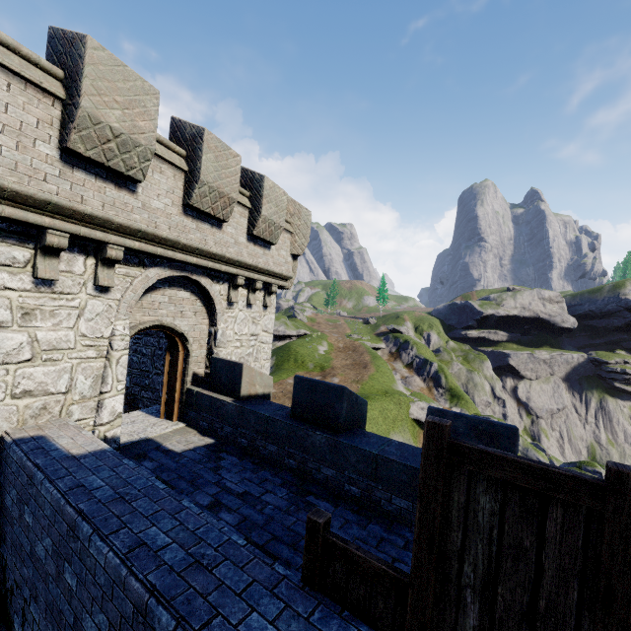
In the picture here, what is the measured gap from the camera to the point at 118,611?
2.80 m

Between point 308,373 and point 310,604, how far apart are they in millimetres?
42728

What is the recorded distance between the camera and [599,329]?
66688mm

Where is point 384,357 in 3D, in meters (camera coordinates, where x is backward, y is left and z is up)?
(-58.88, -12.79, -7.82)

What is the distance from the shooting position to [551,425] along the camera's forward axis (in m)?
60.0

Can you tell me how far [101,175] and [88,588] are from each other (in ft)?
20.4

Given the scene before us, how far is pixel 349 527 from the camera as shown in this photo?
5.18 m

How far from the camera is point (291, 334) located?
58.8 m

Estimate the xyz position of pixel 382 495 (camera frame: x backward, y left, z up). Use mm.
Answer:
(-5609, -1183, -3199)

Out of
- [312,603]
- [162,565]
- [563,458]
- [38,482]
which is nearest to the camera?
[312,603]

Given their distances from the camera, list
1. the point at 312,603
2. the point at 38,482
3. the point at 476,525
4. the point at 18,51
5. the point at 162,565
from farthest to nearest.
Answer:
the point at 18,51, the point at 38,482, the point at 162,565, the point at 312,603, the point at 476,525

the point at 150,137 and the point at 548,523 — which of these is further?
the point at 150,137

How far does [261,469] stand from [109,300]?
4861 mm

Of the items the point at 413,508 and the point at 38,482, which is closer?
the point at 38,482

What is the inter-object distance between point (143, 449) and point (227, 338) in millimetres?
3890

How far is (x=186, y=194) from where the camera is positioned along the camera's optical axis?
24.5 ft

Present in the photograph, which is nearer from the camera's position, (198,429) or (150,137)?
(150,137)

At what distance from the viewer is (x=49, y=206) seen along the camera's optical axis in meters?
5.19

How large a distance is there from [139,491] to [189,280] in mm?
6017

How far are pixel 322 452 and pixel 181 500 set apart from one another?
3.10 m

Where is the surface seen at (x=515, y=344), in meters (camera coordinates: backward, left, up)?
(-68.31, -43.23, -6.30)

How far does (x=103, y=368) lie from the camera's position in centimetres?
666

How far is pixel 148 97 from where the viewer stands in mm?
6000
